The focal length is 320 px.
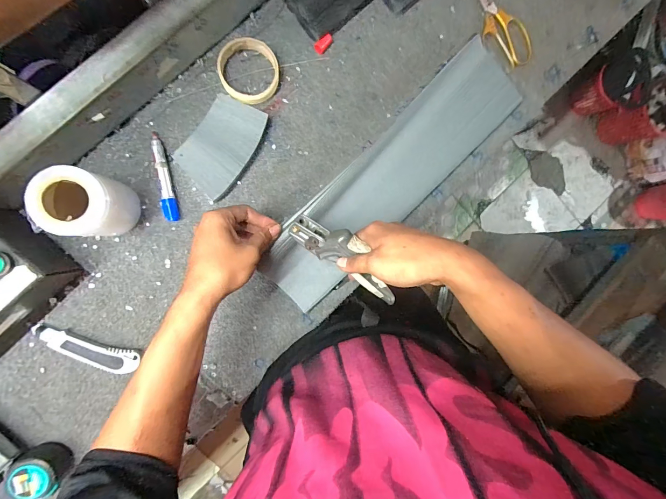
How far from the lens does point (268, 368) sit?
50.4 centimetres

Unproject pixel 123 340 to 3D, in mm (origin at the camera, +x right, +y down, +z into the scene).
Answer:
(-304, 132, 470)

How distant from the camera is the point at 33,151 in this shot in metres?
0.386

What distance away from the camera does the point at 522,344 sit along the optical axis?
316 millimetres

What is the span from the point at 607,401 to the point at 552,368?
46mm

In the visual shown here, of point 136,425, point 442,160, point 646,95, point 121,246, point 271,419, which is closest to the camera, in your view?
point 136,425

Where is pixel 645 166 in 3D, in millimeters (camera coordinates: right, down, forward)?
(1471, -389, 1525)

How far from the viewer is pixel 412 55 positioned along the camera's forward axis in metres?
0.530

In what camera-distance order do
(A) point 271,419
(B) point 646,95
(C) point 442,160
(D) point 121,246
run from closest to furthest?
(A) point 271,419 < (D) point 121,246 < (C) point 442,160 < (B) point 646,95

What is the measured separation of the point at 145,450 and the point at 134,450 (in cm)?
1.0

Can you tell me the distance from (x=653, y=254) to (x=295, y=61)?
34.74 inches

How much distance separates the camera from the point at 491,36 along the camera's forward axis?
542 millimetres

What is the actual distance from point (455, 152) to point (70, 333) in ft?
2.106

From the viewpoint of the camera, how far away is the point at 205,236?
354 mm

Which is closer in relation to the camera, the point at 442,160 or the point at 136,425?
the point at 136,425

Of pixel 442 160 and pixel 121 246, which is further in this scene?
pixel 442 160

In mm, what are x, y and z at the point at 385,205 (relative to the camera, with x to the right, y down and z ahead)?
(84, -71, 515)

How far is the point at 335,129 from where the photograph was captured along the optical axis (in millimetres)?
515

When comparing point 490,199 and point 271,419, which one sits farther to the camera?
point 490,199

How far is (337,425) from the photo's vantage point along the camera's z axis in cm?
27.6

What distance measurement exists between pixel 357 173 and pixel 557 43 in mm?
438

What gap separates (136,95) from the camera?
0.440m

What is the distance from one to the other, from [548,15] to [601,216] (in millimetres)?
1430
